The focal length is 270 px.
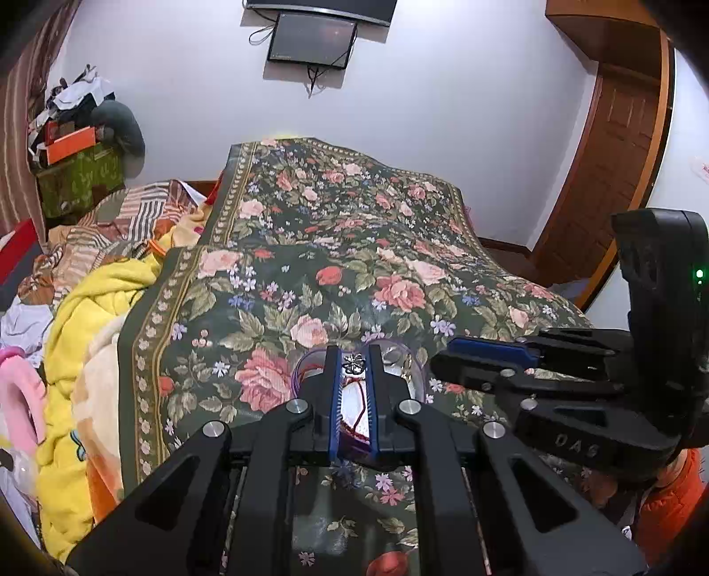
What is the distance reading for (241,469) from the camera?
0.060m

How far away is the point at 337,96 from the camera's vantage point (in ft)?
3.861

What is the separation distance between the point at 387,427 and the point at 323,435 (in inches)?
0.75

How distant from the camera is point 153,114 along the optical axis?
37.38 inches

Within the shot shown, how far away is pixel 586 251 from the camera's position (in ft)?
4.753

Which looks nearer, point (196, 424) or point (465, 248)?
point (196, 424)

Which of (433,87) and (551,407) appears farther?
(433,87)

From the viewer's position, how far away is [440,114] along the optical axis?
131.5 cm

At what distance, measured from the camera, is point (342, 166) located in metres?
0.747

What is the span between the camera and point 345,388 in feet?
0.623

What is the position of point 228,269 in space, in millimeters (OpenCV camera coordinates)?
(-137, -18, 271)

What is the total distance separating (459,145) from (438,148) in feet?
0.519

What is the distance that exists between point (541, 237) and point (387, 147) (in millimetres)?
1564

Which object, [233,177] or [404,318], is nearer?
[404,318]

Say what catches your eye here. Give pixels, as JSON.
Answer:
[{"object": "small silver flower-shaped charm", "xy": [355, 364]}, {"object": "yellow blanket", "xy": [89, 310]}]

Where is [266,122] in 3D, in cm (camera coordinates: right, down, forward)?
(-46.5, -86.4, 119.5)

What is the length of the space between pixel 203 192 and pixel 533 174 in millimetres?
2172

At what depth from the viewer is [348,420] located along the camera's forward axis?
0.168 metres
